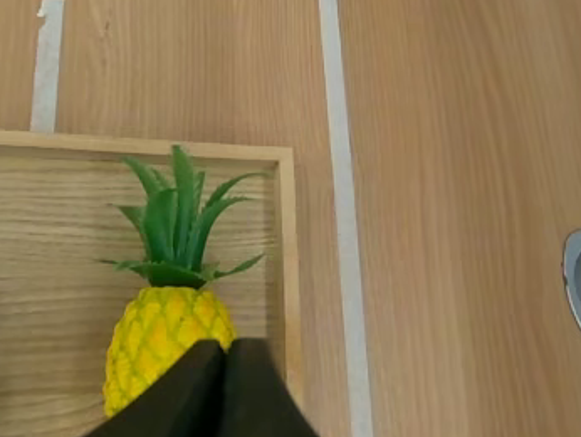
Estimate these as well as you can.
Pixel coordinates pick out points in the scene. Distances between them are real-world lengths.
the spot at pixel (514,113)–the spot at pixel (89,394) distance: 30.5 centimetres
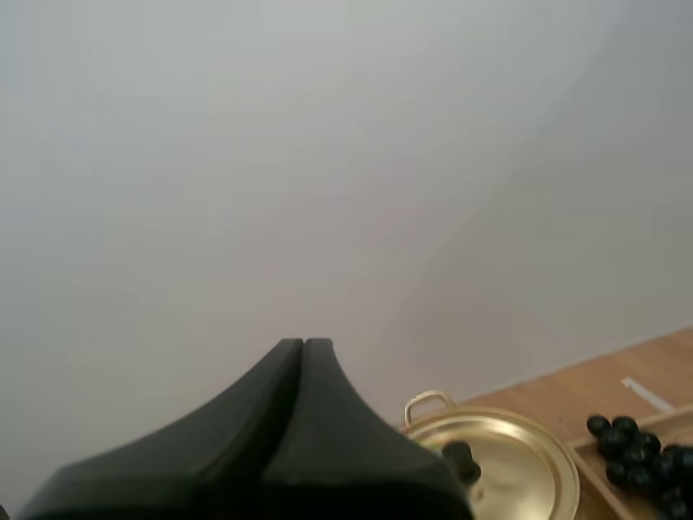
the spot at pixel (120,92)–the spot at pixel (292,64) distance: 17.9 centimetres
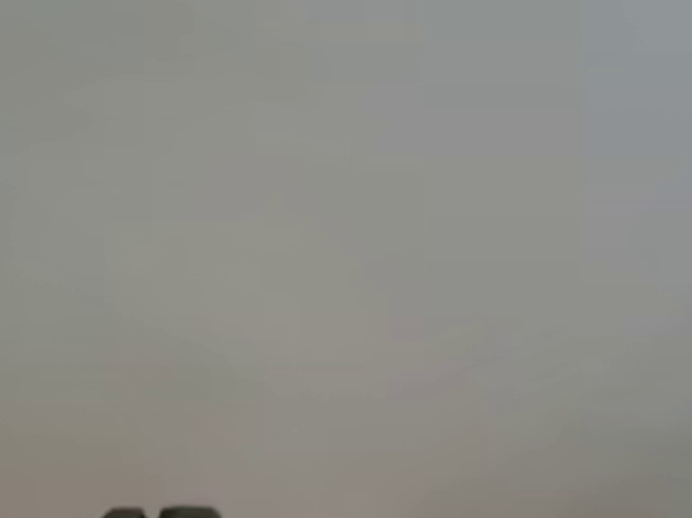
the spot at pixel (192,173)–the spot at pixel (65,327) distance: 8.8 centimetres
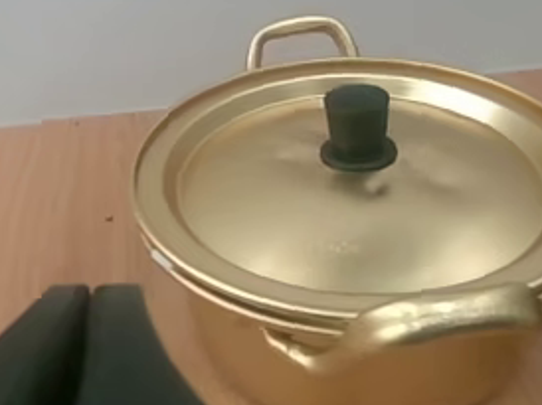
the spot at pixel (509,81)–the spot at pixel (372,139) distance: 25.7 centimetres
